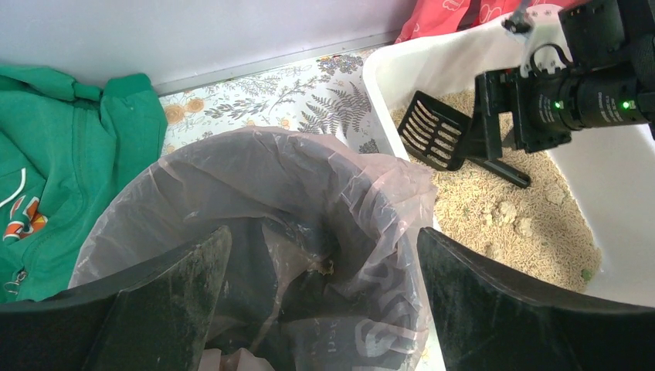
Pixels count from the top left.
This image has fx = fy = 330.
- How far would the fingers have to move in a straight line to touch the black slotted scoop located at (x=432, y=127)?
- 43.7 centimeters
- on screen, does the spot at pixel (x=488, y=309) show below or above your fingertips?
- below
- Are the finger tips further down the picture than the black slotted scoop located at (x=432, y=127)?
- yes
